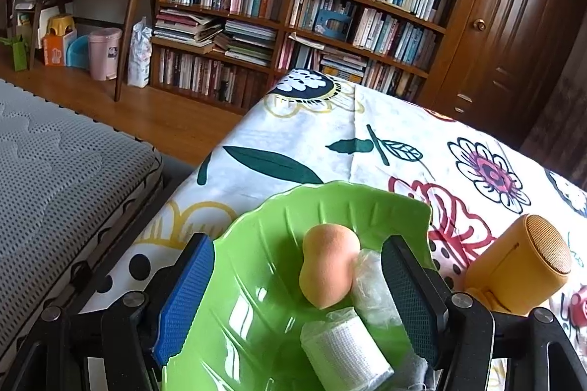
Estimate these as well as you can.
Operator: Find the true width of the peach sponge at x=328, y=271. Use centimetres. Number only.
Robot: 3.2
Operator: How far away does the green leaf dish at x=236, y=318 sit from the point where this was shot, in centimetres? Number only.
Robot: 15.8
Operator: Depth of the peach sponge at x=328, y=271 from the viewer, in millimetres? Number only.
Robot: 175
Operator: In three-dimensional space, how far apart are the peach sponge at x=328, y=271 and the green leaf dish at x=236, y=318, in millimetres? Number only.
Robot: 62
